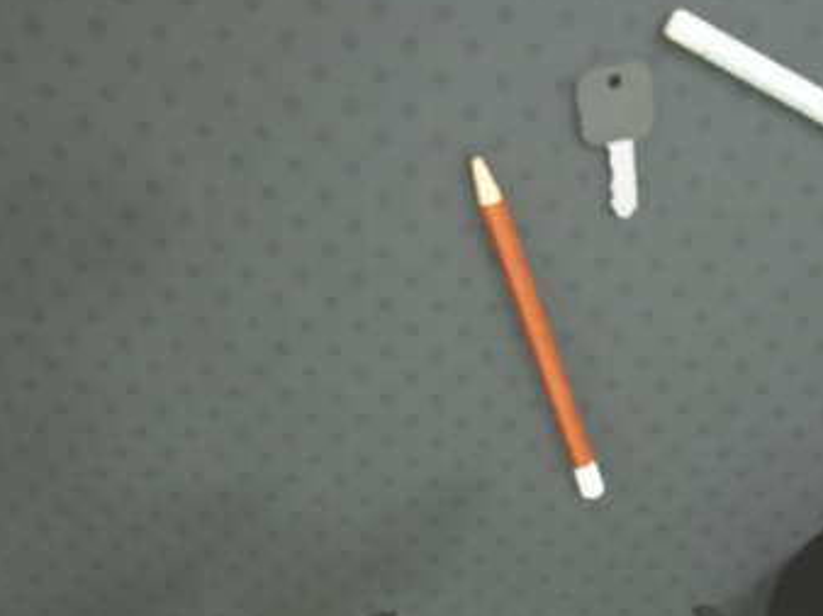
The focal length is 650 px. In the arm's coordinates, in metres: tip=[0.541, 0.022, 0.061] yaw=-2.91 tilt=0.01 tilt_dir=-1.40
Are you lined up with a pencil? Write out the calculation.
Pencil: pixel (534, 327)
Spot straight below the gripper: (521, 392)
Gap right in the picture ≈ 0.004 m
Gap up in the picture ≈ 0.028 m
Picture right, in the arm's axes = (cos(yaw), sin(yaw)) = (cos(-2.91), sin(-2.91)) = (-0.973, -0.230)
Picture up, in the arm's axes = (-sin(yaw), cos(yaw)) = (0.230, -0.973)
Move = gap right · picture right + gap up · picture up = 0.004 · (-0.973, -0.230) + 0.028 · (0.230, -0.973) = (0.003, -0.028) m
Target = tip + move = (0.541, 0.022) + (0.003, -0.028) = (0.544, -0.006) m
Length of the move = √(0.003² + (-0.028)²) = 0.028 m
Lined up (within 0.02 m)? 0.028 ≥ 0.02, so no
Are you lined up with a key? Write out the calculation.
Key: pixel (617, 120)
Spot straight below the gripper: (521, 392)
Gap right in the picture ≈ 0.028 m
Gap up in the picture ≈ 0.092 m
Picture right, in the arm's axes = (cos(yaw), sin(yaw)) = (cos(-2.91), sin(-2.91)) = (-0.973, -0.230)
Picture up, in the arm's axes = (-sin(yaw), cos(yaw)) = (0.230, -0.973)
Move = gap right · picture right + gap up · picture up = 0.028 · (-0.973, -0.230) + 0.092 · (0.230, -0.973) = (-0.006, -0.096) m
Target = tip + move = (0.541, 0.022) + (-0.006, -0.096) = (0.535, -0.074) m
Length of the move = √((-0.006)² + (-0.096)²) = 0.096 m
Lined up (within 0.02 m)? 0.096 ≥ 0.02, so no
